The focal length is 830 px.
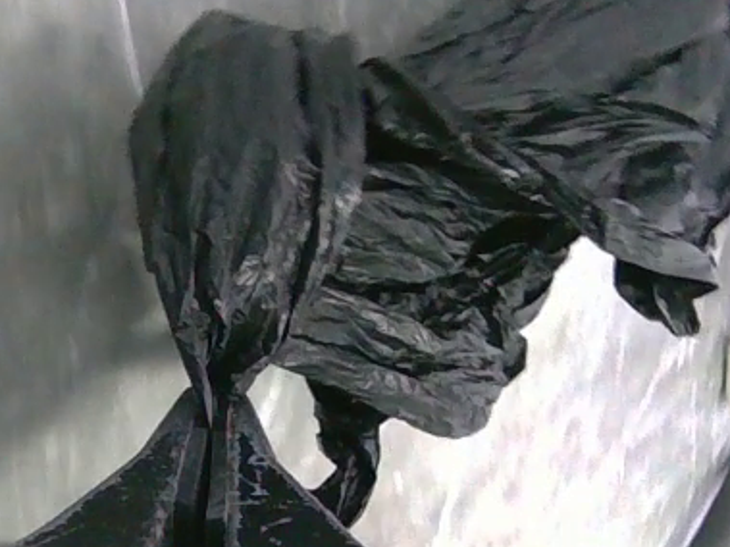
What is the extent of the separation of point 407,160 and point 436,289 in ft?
0.087

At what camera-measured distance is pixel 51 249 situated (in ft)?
0.491

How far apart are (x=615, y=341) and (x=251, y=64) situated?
28.0cm

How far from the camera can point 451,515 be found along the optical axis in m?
0.285

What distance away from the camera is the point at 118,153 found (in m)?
0.158

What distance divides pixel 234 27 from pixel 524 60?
81 mm

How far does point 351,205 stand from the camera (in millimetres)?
127

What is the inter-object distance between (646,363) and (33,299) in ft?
1.056

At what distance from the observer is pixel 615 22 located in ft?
0.666

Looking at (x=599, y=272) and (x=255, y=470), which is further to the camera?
(x=599, y=272)

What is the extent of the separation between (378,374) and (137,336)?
0.050 m

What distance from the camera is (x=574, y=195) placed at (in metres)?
0.179

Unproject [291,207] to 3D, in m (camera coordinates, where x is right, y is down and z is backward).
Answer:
(-0.011, -0.010, -0.122)

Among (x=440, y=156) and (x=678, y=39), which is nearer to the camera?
(x=440, y=156)

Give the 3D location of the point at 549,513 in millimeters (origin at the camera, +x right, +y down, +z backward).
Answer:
(75, 99, -349)

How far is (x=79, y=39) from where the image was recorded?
5.83 inches

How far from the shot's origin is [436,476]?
0.273m

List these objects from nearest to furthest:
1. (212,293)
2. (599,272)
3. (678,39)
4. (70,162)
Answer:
1. (212,293)
2. (70,162)
3. (678,39)
4. (599,272)

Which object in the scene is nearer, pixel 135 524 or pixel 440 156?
pixel 135 524

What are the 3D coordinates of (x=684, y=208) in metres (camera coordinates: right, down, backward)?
(0.068, -0.014, -0.191)

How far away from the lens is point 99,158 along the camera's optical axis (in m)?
0.155

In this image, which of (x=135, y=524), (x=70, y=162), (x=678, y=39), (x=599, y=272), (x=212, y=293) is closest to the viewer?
(x=135, y=524)

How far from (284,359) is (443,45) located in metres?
0.084
